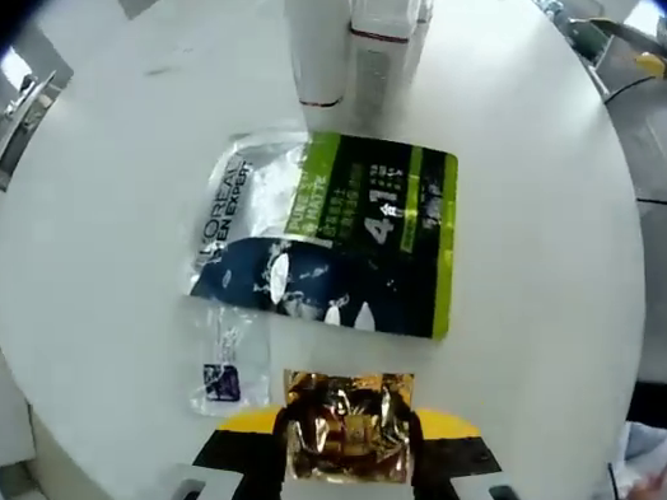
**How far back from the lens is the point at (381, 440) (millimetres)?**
around 87 millimetres

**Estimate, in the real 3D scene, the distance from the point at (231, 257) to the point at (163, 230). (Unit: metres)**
around 0.066 metres

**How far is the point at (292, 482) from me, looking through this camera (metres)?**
around 0.116 metres

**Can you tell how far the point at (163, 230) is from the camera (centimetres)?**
around 16.4 centimetres

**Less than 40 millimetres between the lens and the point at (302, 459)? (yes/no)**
no

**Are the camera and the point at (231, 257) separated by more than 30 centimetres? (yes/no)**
no

